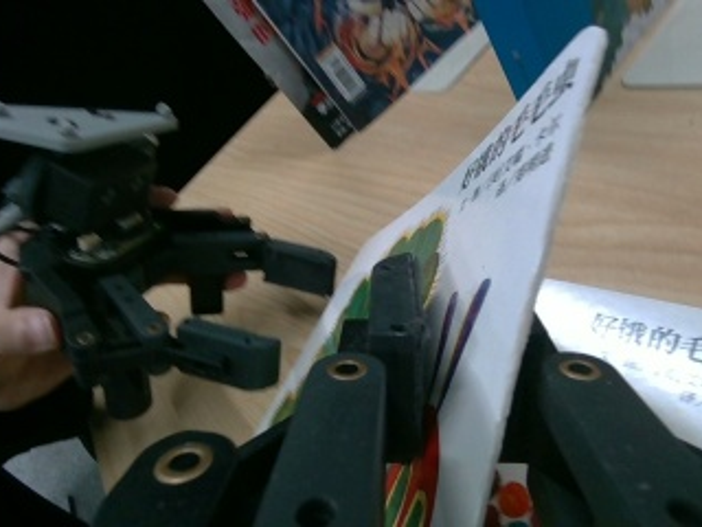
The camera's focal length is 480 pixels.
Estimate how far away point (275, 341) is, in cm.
17.9
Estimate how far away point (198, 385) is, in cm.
29.6
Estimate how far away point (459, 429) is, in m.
0.075
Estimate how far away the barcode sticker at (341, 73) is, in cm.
34.9
